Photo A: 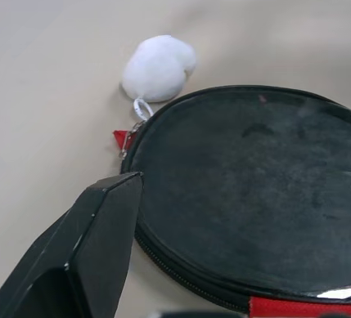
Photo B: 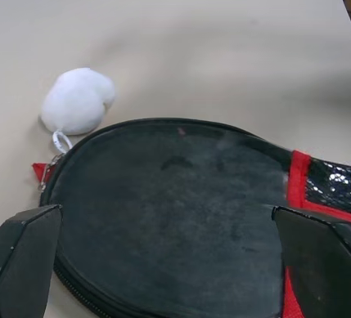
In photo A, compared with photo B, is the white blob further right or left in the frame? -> Right
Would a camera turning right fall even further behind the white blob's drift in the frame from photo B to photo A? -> No
